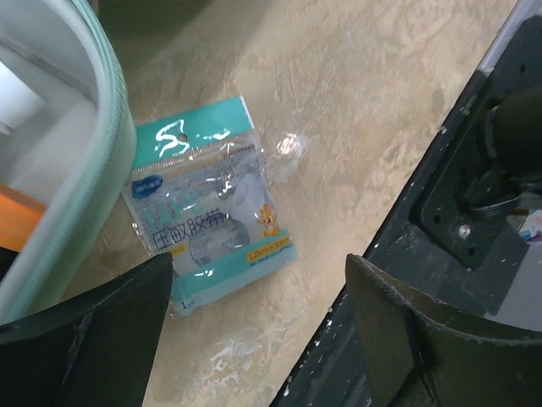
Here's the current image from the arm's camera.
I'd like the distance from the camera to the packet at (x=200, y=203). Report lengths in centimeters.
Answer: 17.6 cm
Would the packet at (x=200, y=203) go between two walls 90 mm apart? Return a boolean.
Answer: True
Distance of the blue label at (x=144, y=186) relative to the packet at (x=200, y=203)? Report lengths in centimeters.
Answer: 2.9 cm
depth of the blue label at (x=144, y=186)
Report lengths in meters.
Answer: 0.168 m
